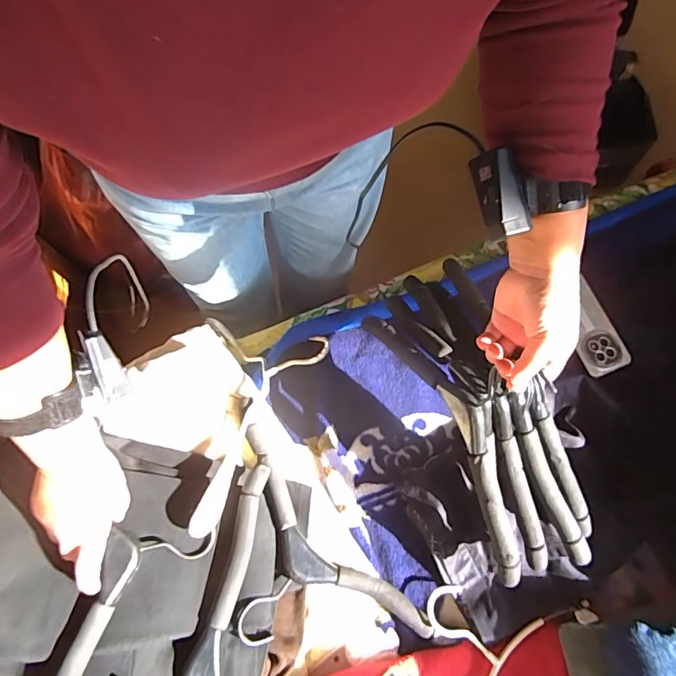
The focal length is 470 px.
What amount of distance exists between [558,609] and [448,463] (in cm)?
21.2

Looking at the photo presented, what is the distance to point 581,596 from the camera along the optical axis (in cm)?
58.6

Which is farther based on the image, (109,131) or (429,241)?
(429,241)

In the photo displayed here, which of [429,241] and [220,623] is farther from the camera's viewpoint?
[429,241]

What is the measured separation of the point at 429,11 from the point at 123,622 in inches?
22.53

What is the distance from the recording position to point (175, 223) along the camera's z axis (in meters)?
0.570

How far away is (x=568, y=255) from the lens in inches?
15.40

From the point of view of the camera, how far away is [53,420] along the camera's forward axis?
1.288 feet

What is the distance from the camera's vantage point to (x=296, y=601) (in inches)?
22.32

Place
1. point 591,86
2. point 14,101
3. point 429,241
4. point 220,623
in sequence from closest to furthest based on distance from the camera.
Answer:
point 14,101
point 591,86
point 220,623
point 429,241

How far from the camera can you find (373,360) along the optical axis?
27.86 inches

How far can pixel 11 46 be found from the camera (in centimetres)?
16.8

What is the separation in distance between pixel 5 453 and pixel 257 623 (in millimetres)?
332

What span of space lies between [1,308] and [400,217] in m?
0.993

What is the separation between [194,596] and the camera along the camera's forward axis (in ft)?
1.690

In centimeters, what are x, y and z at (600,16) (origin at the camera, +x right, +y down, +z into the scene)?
(18.2, -22.3, 31.6)

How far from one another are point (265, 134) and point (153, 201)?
1.186ft

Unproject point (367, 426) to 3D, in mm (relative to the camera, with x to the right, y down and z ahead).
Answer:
(43, 128, 680)

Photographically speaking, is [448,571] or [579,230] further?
[448,571]

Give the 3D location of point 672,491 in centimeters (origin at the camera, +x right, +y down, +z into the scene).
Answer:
(43.5, 19.9, 60.2)

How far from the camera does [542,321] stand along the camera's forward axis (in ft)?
1.286

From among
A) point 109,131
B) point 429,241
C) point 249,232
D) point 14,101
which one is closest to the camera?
point 14,101

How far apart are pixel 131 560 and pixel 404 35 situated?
1.737 ft
